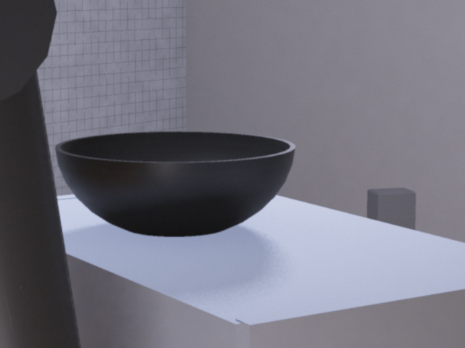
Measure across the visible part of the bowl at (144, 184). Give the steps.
Physical span ≈ 12.2 cm
Edges: (67, 184), (282, 184)
Span in pixels = 282 − 67 = 215 px
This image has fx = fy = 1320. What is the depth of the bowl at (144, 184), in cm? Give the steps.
Depth = focal length × physical span ÷ span in pixels = 1320 × 12.2 ÷ 215 = 74.9 cm
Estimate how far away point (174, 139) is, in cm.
83.8
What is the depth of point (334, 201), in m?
4.235
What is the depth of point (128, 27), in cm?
430.6
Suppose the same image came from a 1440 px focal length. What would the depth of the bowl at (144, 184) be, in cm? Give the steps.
Depth = focal length × physical span ÷ span in pixels = 1440 × 12.2 ÷ 215 = 81.7 cm
